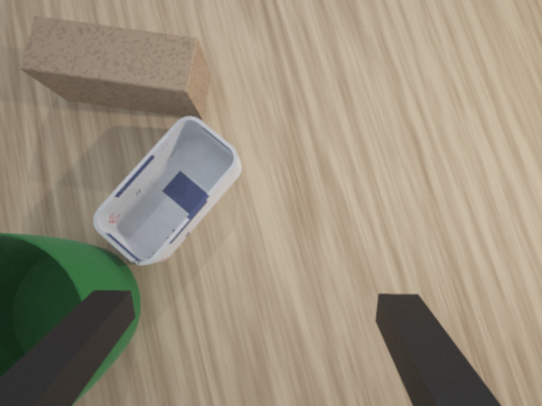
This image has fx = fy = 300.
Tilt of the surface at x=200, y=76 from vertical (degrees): 0
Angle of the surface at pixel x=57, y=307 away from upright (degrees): 90
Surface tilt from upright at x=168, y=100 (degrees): 0
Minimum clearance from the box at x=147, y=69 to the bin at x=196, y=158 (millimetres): 8
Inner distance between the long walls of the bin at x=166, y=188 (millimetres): 43
